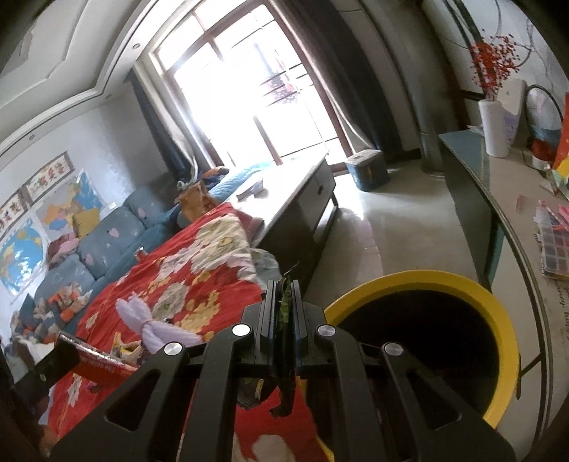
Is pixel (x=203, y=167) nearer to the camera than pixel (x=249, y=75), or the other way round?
I'd say pixel (x=249, y=75).

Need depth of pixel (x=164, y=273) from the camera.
About 0.50 meters.

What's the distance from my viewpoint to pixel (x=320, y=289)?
1.01 meters or so.

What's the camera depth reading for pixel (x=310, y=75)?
About 1.67 meters from the camera.

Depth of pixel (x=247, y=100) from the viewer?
2.05 meters or so.

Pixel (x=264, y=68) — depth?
I'd estimate 1.81 meters.

